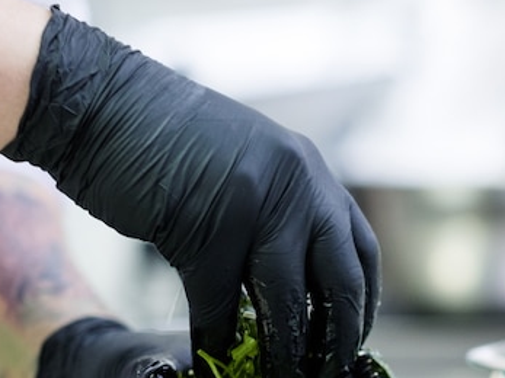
[INFO] the black nitrile glove seen at (210,205) depth value: 0.823 m
